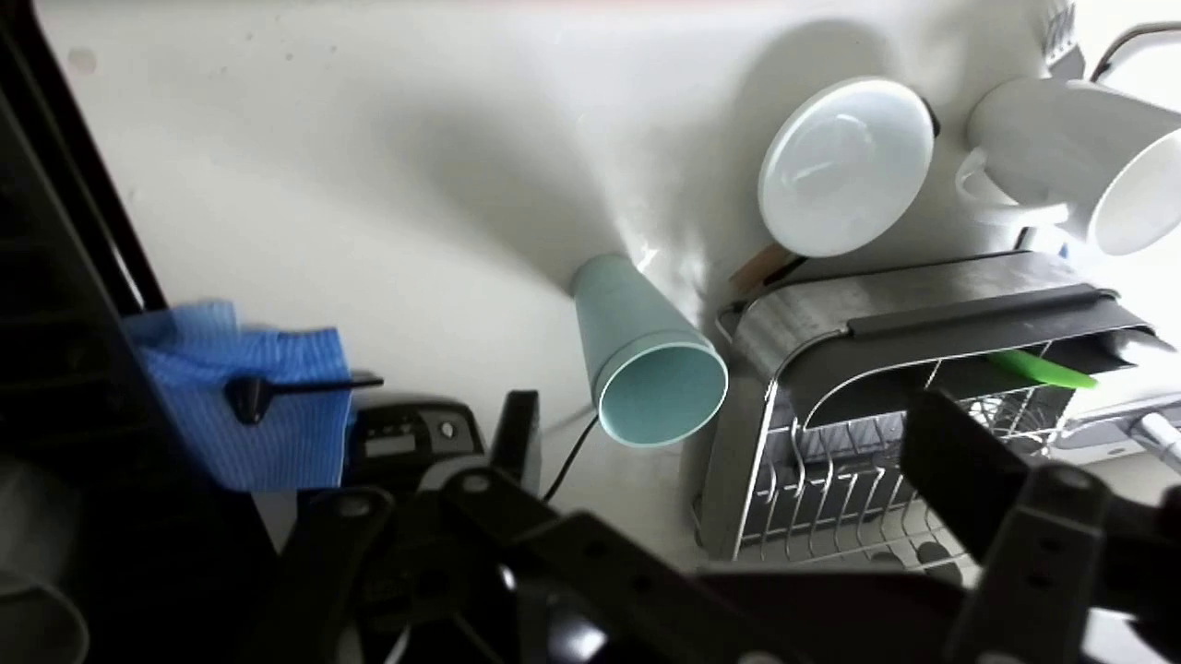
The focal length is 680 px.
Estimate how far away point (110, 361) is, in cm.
43.3
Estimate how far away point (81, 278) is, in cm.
39.3
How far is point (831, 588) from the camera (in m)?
0.093
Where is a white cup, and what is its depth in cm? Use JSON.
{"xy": [1076, 150], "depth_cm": 44.8}
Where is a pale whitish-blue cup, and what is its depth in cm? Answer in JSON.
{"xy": [658, 376], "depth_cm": 47.2}
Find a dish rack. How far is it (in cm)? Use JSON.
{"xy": [846, 342], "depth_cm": 46.6}
